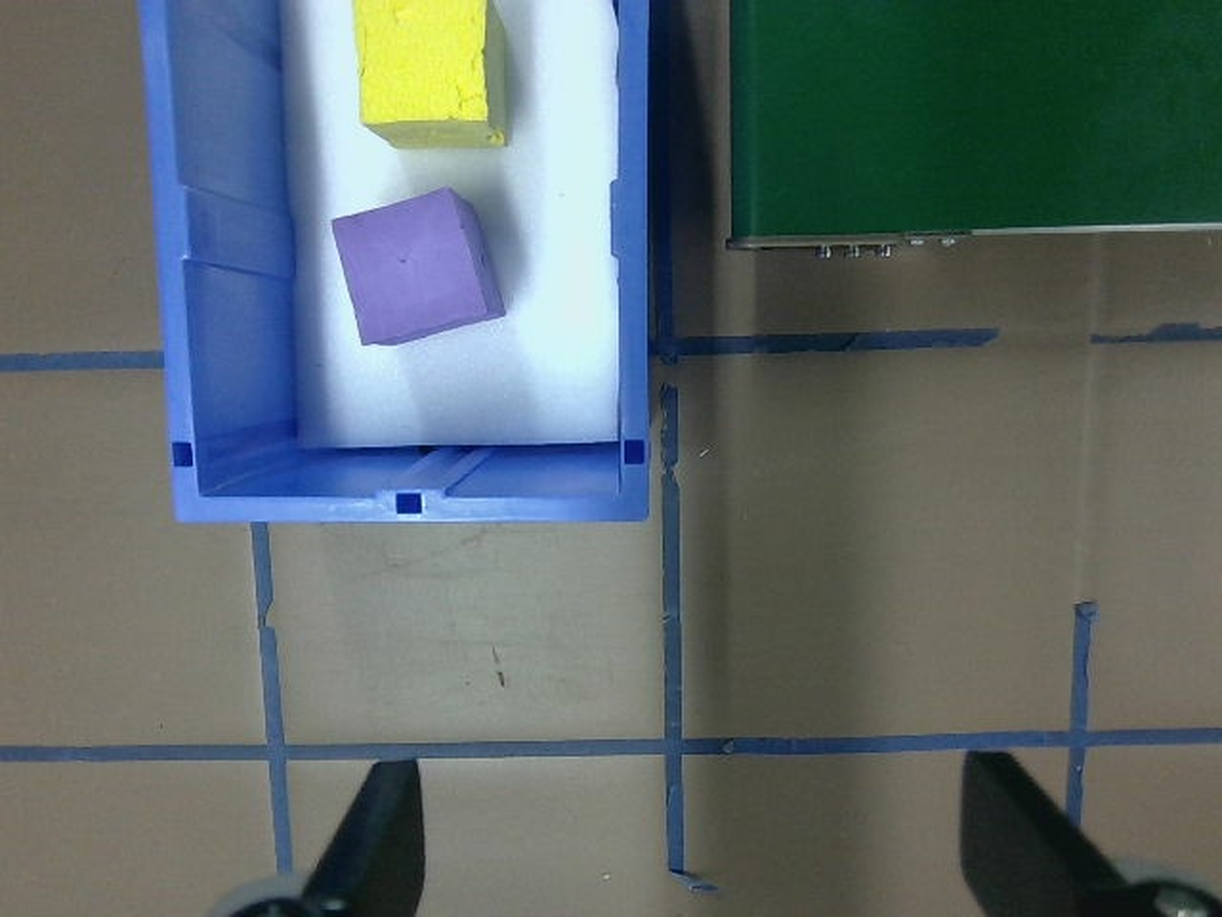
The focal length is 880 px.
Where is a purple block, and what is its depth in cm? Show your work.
Pixel: (413, 256)
Edges: (400, 203), (435, 332)
Size in the image = sqrt((435 - 400)^2 + (332 - 203)^2) = 134 px
Real size: about 6.0 cm
Distance from the camera = focal length * real size / size in the image = 880 * 6.0 / 134 = 39.4 cm
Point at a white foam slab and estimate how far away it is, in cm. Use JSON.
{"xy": [524, 377], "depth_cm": 46.5}
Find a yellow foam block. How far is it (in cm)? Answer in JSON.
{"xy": [430, 56], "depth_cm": 38.8}
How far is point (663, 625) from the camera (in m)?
0.519
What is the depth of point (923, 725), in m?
0.523
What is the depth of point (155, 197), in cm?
35.9
